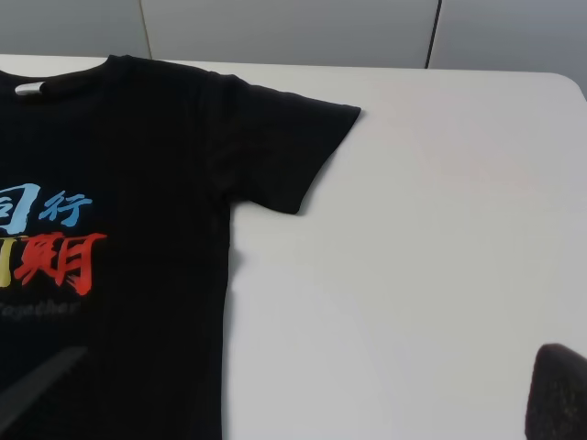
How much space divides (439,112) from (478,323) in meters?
0.257

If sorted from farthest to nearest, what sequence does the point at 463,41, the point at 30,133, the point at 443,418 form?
1. the point at 463,41
2. the point at 30,133
3. the point at 443,418

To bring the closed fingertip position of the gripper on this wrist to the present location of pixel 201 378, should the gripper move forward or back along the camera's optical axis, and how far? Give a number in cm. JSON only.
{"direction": "forward", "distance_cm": 27.1}

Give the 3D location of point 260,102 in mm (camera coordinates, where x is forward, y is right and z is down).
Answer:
(594, -33, -131)

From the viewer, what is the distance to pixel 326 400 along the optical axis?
0.382 meters

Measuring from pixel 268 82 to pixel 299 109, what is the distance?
0.062 metres

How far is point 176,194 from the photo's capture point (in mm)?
507

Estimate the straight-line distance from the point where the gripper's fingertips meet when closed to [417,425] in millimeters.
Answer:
283

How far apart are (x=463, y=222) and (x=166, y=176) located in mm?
275

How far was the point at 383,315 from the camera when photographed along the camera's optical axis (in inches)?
16.79

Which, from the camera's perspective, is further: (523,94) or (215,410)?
(523,94)

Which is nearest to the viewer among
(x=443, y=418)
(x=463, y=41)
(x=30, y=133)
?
(x=443, y=418)

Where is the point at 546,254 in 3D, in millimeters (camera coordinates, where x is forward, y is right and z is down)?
(466, 213, 25)

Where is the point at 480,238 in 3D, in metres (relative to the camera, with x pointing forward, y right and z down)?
(0.477, 0.162, 0.012)

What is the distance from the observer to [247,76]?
63.2 cm

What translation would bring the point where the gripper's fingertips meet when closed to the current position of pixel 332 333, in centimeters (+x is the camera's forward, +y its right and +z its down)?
(29.7, 2.6, 5.1)

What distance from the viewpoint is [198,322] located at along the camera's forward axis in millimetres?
420

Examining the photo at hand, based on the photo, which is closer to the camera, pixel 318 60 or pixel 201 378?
pixel 201 378

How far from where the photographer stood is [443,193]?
512mm

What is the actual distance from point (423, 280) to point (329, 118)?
214 mm

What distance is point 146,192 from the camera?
0.508 meters

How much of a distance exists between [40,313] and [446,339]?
307 mm

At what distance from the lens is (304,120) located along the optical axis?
1.889 feet

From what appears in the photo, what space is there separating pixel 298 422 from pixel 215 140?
0.964 feet

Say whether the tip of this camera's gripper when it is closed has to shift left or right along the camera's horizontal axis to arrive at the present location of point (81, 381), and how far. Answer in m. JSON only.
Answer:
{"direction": "left", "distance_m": 0.046}

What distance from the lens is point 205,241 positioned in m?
0.471

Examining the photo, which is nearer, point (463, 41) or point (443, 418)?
point (443, 418)
